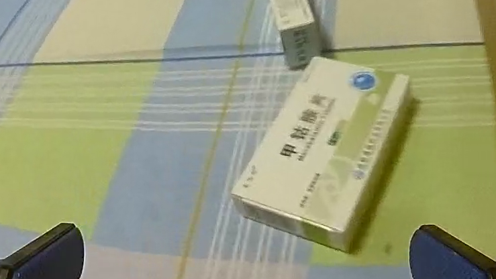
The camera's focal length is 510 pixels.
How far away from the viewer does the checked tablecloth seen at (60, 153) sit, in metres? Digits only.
0.374

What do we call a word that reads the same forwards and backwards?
A word that reads the same both ways, such as 'level', is called a palindrome.

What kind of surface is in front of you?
It is a surface covered with a plaid cloth in blue, green and white.

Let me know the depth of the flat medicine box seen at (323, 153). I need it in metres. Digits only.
0.289

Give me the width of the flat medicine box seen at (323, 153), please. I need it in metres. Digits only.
0.076

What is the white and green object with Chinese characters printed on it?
A box of medicine tablets

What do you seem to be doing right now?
I seem to be moving my open gripper towards a box, probably to pick it up.

